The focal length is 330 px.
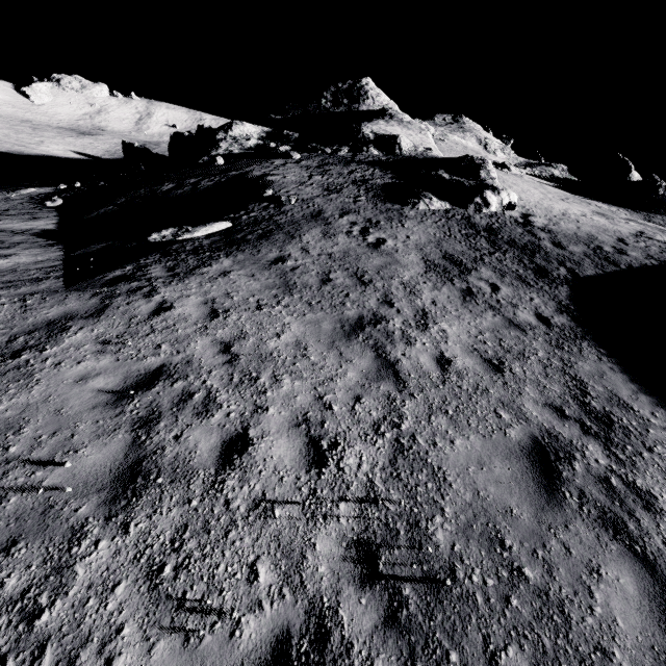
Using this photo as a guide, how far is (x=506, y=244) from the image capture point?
13.9m

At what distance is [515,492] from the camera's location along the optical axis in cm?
409

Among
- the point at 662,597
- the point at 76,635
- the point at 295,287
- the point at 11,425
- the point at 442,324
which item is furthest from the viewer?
the point at 295,287

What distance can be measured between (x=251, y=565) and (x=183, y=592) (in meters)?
0.59

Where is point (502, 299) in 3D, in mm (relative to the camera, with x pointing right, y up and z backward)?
(4808, 962, -9469)

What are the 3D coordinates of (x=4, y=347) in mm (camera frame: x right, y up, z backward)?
(-5396, -231, -5473)

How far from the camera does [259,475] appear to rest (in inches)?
156

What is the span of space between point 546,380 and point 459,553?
13.6 feet

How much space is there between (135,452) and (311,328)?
3906 millimetres

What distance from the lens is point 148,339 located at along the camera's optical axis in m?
6.02

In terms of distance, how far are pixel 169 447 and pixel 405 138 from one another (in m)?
31.4

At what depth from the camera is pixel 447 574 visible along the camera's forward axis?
10.8 ft

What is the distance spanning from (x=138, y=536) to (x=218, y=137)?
3256 cm

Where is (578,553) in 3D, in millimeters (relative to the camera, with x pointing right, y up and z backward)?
(2594, -2330, -3525)

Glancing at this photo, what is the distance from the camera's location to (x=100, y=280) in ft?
25.7

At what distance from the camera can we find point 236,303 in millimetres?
7629

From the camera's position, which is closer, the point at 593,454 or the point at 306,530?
the point at 306,530

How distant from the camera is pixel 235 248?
10.9 metres

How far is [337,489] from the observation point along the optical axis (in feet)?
13.0

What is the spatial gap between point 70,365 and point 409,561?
5497mm

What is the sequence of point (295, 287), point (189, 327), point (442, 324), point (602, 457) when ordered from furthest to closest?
point (295, 287)
point (442, 324)
point (189, 327)
point (602, 457)

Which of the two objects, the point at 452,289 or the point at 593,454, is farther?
the point at 452,289

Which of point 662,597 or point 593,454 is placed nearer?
point 662,597
